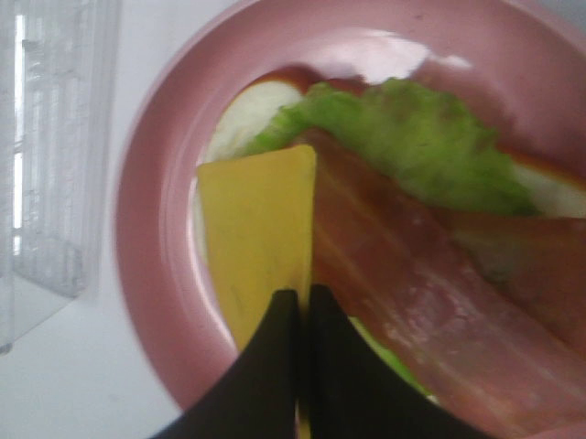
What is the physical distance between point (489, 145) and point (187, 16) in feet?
0.472

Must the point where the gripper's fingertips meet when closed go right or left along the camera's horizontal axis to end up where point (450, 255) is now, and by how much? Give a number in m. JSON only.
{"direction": "right", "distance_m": 0.051}

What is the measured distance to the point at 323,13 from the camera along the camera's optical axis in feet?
0.554

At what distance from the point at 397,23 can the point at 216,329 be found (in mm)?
161

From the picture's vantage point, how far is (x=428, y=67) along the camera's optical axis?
0.170 metres

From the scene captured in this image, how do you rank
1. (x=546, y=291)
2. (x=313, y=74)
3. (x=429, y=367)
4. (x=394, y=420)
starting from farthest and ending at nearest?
(x=313, y=74) → (x=429, y=367) → (x=546, y=291) → (x=394, y=420)

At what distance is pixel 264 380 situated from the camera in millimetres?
75

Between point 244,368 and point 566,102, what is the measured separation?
0.132 meters

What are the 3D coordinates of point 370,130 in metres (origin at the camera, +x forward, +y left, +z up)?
(0.157, -0.027, 0.025)

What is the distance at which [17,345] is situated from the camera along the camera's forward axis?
30.8 cm

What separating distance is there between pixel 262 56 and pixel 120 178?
0.081 metres

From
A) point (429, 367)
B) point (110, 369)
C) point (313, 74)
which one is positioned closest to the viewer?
point (429, 367)

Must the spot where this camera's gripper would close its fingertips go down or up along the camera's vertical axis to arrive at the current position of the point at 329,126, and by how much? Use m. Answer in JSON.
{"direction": "up", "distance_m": 0.059}

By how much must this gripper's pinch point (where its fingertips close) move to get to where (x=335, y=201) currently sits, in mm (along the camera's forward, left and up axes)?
(40, -15, 32)

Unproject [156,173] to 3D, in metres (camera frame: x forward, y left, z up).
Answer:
(0.207, 0.062, 0.013)

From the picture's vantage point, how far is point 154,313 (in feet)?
0.705

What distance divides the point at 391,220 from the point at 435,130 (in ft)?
0.108

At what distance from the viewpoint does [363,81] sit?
7.03 inches

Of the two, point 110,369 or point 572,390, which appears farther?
point 110,369

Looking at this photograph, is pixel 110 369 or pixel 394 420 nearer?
pixel 394 420

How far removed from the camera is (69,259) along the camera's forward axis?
0.269 m

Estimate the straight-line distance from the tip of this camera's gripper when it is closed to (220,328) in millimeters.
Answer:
118

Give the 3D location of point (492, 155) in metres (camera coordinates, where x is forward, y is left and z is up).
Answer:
(0.147, -0.063, 0.015)

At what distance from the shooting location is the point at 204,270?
223 millimetres

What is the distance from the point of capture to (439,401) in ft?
0.538

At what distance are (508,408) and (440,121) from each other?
0.098m

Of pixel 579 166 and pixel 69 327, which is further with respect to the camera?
pixel 69 327
